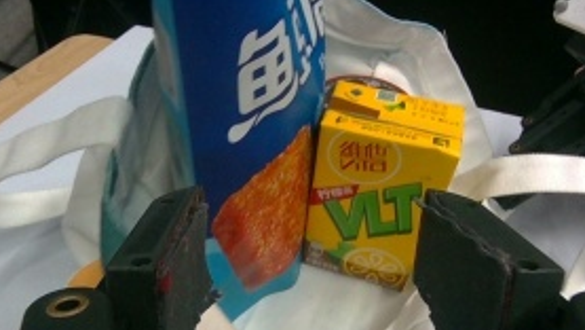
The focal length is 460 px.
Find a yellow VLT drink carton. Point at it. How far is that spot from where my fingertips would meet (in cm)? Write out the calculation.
Where the fingertips would meet: pixel (309, 240), depth ≈ 11.4 cm
Yellow VLT drink carton: pixel (381, 182), depth ≈ 22.2 cm
Ahead = object depth - fingertip depth = 22.2 - 11.4 = 10.8 cm
Right of the fingertips ≈ 4.4 cm
Down from the fingertips ≈ -2.1 cm
Straight-line distance = √(ahead² + right² + down²) = √(10.8² + 4.4² + (-2.1)²) = 11.8 cm
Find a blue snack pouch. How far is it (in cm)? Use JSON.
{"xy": [246, 94], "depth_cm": 16.0}
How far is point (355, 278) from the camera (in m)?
0.280
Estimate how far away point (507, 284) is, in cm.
7.3
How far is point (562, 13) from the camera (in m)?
0.248
